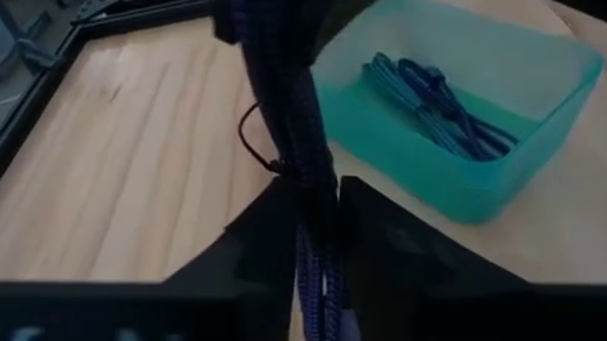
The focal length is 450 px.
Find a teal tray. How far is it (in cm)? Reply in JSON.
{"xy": [522, 72], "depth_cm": 31.5}
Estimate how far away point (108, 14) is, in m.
0.604
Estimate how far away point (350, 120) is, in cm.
31.1
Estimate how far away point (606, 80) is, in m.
0.343
